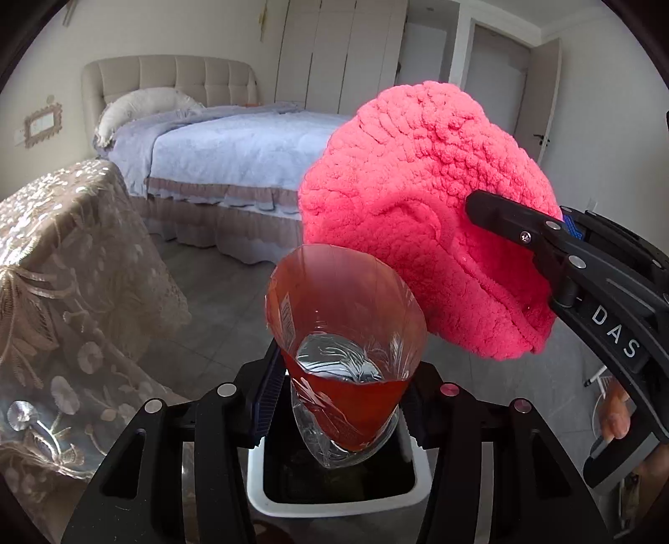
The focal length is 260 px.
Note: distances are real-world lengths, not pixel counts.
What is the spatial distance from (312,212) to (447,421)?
0.108m

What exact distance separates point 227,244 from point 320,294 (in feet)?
3.069

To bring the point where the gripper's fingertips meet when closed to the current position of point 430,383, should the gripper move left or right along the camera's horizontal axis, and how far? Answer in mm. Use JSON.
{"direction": "right", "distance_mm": 33}

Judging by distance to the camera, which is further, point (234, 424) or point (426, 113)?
point (426, 113)

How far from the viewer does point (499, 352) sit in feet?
0.342

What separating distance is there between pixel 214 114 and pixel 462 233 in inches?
62.62

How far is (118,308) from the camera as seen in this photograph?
215 millimetres

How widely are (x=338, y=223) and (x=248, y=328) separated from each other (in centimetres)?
67.3

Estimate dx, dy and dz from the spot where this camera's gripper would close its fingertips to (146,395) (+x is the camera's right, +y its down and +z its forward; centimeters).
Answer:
(-17.7, 7.2, 4.3)

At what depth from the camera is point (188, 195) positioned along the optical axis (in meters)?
0.819

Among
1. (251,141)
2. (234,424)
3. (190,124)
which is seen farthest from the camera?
(190,124)

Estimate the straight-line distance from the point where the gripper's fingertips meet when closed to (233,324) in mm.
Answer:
675

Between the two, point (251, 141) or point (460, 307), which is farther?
point (251, 141)

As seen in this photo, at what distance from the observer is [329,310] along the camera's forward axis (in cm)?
9.1

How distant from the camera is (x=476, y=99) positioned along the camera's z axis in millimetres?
2436

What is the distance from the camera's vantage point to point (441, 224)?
11.0cm

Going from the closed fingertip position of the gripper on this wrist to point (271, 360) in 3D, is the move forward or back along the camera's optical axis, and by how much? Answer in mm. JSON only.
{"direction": "back", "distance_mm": 38}

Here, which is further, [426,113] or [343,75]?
[343,75]

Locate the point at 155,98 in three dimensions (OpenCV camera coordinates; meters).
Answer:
(-1.083, -1.091, 0.961)

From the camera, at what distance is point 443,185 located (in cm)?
11.2

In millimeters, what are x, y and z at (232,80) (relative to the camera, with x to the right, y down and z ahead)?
(-973, -1883, 1735)

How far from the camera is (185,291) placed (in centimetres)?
79.5

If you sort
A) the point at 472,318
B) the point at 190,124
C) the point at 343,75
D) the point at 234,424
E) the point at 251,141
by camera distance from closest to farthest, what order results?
the point at 234,424 → the point at 472,318 → the point at 251,141 → the point at 190,124 → the point at 343,75

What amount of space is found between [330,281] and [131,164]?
1.227 meters

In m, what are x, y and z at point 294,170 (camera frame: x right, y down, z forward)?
(-0.121, -0.316, 0.690)

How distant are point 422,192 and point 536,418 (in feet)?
0.348

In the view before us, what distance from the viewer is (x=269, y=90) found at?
8.201 feet
